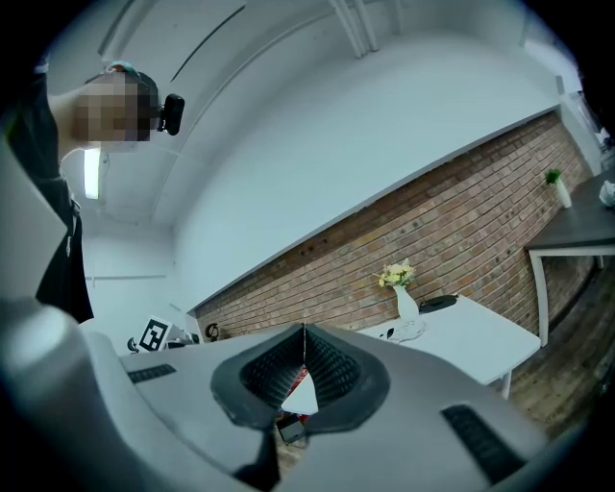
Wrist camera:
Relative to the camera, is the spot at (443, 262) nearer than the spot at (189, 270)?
yes
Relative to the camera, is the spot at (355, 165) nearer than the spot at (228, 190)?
yes
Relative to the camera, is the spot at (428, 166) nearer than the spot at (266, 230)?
yes
